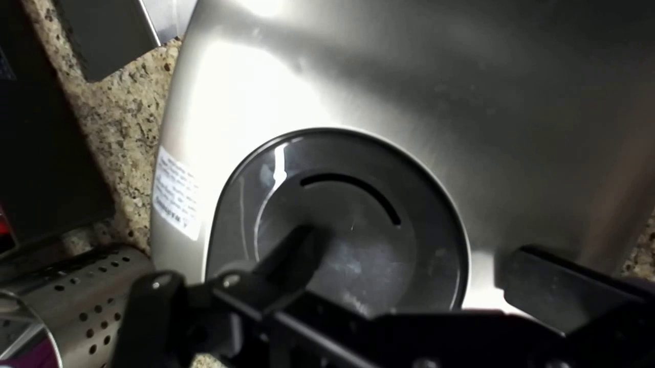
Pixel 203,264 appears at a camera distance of one hundred eighty-one millimetres.
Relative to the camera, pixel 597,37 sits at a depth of one hundred thirty-one millimetres.
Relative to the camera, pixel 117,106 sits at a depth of four hundred four millimetres.
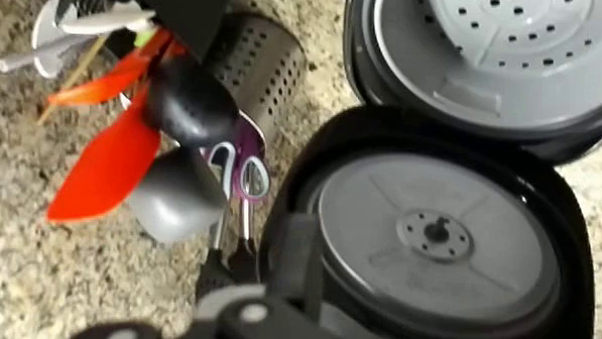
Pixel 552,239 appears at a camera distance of five hundred forty-seven millimetres.
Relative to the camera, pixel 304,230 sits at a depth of one hundred forty-eight millimetres.
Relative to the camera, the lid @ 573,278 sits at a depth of five hundred fifteen millimetres.
